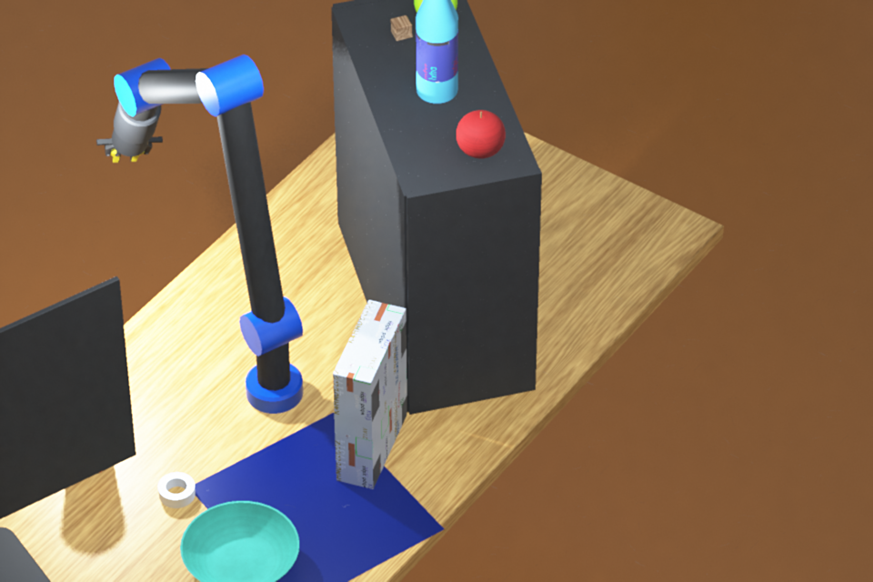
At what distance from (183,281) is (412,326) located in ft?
1.63

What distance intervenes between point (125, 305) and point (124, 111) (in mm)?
1087

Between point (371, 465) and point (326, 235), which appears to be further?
point (326, 235)

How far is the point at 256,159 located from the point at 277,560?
578 millimetres

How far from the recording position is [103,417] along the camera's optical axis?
4648 millimetres

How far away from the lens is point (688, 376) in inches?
231.97

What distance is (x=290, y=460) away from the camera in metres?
4.90

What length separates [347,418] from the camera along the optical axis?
4768 millimetres

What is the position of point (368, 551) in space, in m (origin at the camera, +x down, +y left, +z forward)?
(0.377, 0.098, 4.774)

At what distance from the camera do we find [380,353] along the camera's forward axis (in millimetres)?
4740

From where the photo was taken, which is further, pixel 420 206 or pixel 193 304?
pixel 193 304

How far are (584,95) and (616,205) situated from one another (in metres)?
1.17

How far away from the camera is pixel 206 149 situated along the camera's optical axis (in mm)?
6321

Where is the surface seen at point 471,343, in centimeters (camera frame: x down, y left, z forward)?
(7.8, -5.2, 489.4)

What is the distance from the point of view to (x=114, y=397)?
4635 millimetres

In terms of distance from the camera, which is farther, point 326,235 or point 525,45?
point 525,45

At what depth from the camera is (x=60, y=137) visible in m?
6.34
